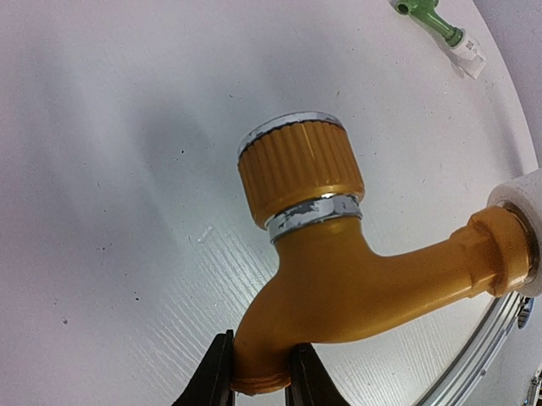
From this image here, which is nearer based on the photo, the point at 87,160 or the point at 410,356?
the point at 87,160

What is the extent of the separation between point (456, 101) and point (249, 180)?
359 mm

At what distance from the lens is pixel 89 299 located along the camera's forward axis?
161 mm

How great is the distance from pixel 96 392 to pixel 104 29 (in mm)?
273

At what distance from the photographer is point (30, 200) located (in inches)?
5.89

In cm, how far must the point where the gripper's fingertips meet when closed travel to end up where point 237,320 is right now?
11.1

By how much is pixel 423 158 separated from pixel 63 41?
1.138 ft

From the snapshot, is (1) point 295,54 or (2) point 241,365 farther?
(1) point 295,54

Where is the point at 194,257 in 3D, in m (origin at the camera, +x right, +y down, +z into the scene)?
(-0.047, 0.040, 0.188)

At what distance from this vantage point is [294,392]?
0.060 m

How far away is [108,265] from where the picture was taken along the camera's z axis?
0.550 feet

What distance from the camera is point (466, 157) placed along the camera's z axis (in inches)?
11.99

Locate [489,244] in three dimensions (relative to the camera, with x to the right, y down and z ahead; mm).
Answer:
(68, 14, 68)

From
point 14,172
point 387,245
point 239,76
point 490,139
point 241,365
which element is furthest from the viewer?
point 490,139

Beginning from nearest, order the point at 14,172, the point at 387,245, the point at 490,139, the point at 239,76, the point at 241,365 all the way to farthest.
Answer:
the point at 241,365 → the point at 14,172 → the point at 239,76 → the point at 387,245 → the point at 490,139

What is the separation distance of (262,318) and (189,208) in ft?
0.408

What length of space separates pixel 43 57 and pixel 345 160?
0.220 meters

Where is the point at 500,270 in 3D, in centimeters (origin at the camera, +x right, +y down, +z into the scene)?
(7.0, 2.1, 6.3)

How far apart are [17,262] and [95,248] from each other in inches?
2.47

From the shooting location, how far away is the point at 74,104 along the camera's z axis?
162 mm

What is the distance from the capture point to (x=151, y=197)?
180 millimetres

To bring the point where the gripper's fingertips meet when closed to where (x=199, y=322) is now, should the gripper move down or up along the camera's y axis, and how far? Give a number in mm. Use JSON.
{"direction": "down", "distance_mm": 36}

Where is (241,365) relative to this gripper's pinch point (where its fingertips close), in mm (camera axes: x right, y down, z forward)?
(-7, -4, -21)

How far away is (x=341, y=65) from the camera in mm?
239

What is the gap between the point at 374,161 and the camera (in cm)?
24.5

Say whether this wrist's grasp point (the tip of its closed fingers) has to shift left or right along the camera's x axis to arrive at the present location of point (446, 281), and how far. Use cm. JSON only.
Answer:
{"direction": "right", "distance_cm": 5.1}

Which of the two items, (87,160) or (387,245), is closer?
(87,160)
